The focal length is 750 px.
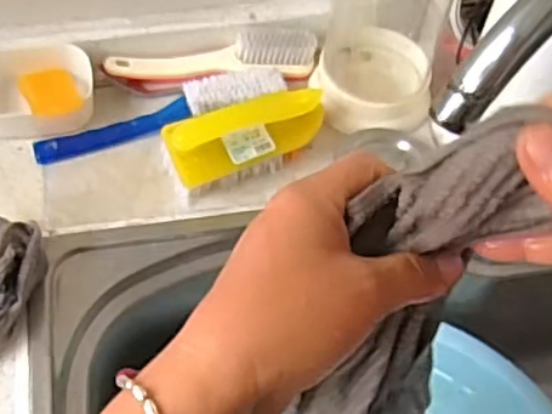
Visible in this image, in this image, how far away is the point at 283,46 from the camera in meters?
0.701

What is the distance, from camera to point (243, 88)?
670 millimetres

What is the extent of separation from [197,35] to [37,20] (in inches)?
5.83

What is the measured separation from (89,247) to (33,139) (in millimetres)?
128

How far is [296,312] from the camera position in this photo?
0.869 ft

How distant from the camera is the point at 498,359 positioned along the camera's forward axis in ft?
2.090

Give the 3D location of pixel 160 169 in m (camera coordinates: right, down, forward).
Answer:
(-0.101, -0.033, 0.645)

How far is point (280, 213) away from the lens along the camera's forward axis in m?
0.293

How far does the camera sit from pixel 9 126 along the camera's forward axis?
2.124ft

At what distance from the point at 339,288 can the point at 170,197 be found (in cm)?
37.7

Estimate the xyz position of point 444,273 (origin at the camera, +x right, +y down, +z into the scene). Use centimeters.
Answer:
(6.9, 2.7, 31.9)

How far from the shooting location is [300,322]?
26.4cm

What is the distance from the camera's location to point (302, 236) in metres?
0.285

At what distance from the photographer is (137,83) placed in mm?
698

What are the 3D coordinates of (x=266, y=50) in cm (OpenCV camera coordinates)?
(-1.0, -14.7, 69.8)
